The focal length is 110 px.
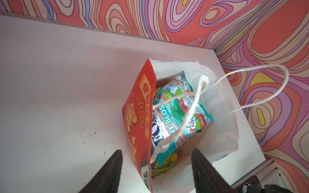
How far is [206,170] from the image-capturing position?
0.07 m

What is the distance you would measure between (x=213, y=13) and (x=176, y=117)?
66.2 cm

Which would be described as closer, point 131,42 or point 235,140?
point 235,140

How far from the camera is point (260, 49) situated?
63.0 centimetres

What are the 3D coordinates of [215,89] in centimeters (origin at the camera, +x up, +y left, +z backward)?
(1.2, -13.8, -24.5)

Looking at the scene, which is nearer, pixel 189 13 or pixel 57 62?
pixel 57 62

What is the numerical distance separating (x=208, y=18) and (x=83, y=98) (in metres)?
0.72

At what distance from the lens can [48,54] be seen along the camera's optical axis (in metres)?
0.37

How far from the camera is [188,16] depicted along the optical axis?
0.57 meters

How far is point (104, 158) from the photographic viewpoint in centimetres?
32.0

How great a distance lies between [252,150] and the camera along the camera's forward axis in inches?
22.48

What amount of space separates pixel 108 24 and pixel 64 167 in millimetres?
535

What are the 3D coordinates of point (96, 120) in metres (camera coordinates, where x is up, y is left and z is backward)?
(-0.077, 0.189, -0.348)

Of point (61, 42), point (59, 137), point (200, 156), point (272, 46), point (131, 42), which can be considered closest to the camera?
point (200, 156)

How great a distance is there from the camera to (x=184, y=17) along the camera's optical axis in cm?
57.3

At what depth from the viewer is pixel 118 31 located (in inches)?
21.40

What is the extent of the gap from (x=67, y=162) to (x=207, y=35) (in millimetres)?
902
